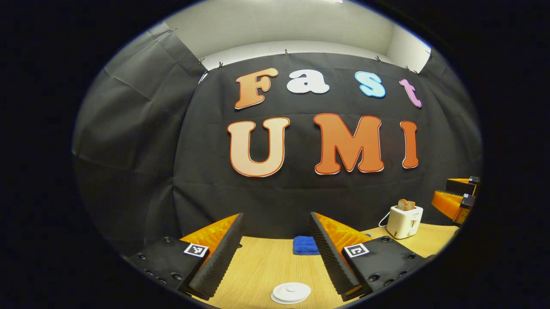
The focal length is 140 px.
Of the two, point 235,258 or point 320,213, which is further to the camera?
point 320,213

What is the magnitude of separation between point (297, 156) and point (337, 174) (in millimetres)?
216

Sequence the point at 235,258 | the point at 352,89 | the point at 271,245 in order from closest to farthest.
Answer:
1. the point at 235,258
2. the point at 271,245
3. the point at 352,89

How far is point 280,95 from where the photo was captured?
70.4 cm

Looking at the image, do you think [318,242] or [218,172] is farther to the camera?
[218,172]

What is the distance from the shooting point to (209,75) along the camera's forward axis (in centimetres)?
82.3

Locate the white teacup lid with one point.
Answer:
[291,292]

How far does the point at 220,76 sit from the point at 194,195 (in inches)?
37.39

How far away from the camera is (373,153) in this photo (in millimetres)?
545

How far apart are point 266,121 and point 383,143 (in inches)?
24.47

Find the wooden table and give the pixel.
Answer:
[262,266]

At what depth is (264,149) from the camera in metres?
0.671

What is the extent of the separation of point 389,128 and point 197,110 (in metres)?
1.141

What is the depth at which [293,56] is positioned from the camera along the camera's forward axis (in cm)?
75.3

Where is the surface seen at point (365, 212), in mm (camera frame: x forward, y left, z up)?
(533, -452, -310)

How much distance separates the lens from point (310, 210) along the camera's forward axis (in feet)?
1.967

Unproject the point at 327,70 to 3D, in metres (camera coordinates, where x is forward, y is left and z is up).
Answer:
(0.683, -0.342, 0.651)

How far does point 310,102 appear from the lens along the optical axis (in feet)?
2.156

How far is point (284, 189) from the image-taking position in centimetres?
62.8
